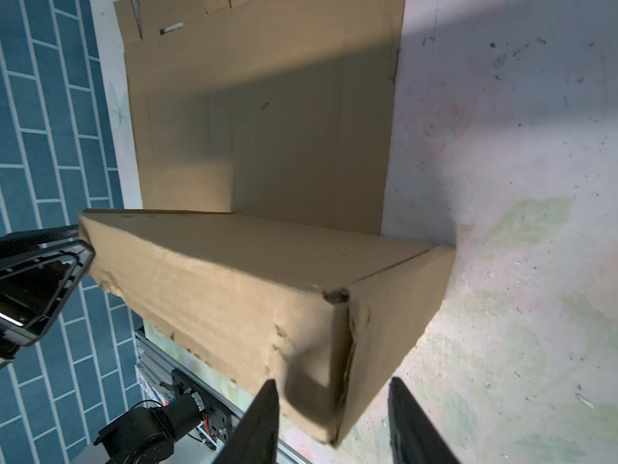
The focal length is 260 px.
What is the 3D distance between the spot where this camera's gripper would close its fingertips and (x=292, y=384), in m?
0.01

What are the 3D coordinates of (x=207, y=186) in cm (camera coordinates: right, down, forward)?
(-14.9, -6.2, 40.6)

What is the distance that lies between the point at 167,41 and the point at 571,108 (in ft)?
1.59

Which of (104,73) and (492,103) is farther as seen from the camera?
(104,73)

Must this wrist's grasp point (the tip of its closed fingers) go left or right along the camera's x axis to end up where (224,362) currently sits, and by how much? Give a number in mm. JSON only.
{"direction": "left", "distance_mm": 48}

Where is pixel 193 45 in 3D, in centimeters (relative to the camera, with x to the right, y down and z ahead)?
(-15.3, -23.2, 37.4)

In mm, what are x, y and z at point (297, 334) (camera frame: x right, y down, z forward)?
(-3, 33, 90)

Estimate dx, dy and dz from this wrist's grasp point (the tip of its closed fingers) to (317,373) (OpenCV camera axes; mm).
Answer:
(-4, -10, -6)

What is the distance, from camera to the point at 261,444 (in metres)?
0.07

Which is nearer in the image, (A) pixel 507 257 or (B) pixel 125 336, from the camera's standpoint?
(A) pixel 507 257

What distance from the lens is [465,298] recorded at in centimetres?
20.2

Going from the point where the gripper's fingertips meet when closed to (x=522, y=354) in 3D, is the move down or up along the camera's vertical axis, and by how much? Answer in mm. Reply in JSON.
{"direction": "down", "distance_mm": 33}

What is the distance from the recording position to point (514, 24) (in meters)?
0.16

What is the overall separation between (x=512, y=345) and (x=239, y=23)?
0.40 metres

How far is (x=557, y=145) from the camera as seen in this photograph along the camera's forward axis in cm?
15.8

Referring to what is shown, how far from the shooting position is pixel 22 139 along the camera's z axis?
0.55 metres

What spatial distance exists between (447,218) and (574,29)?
12.5cm

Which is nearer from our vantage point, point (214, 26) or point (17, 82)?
point (214, 26)

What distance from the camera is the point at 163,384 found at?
0.57 metres

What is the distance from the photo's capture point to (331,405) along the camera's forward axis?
85 millimetres

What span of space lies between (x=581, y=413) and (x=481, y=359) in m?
0.07

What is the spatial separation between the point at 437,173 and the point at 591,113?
0.09 meters

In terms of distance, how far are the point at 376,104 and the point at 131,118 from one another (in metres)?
0.51

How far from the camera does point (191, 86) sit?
39.2 cm

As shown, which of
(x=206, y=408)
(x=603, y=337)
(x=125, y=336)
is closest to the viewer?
(x=603, y=337)

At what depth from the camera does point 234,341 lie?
119 mm

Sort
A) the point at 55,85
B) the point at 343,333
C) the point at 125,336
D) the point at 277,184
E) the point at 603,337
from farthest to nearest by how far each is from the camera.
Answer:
1. the point at 125,336
2. the point at 55,85
3. the point at 277,184
4. the point at 603,337
5. the point at 343,333
